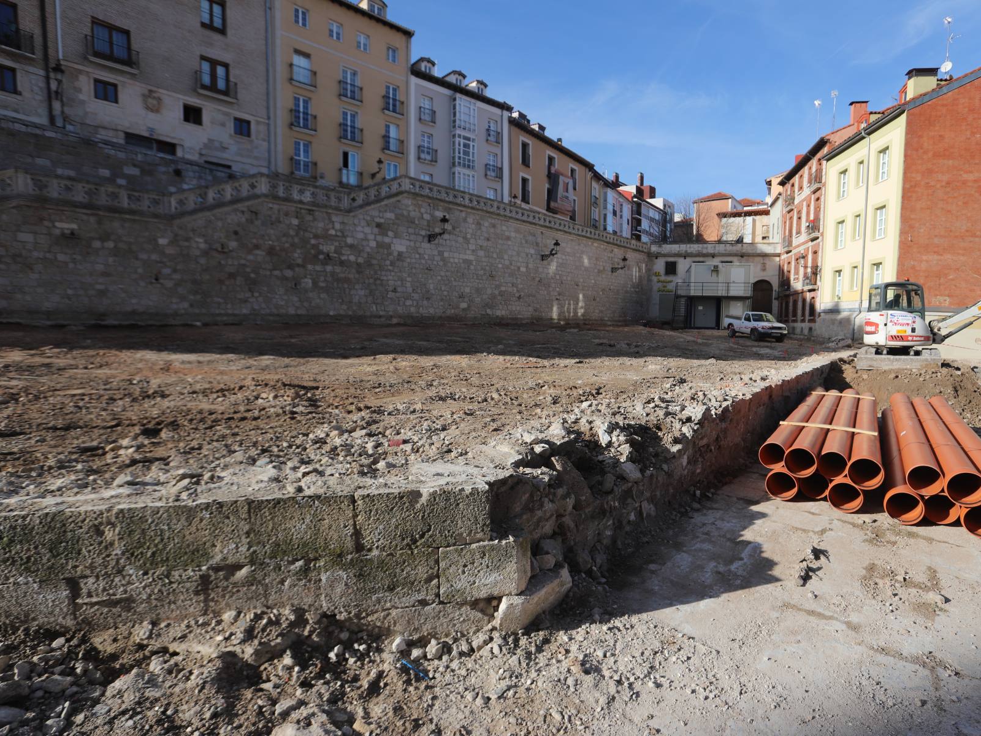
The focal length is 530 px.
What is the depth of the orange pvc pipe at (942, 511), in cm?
507.0
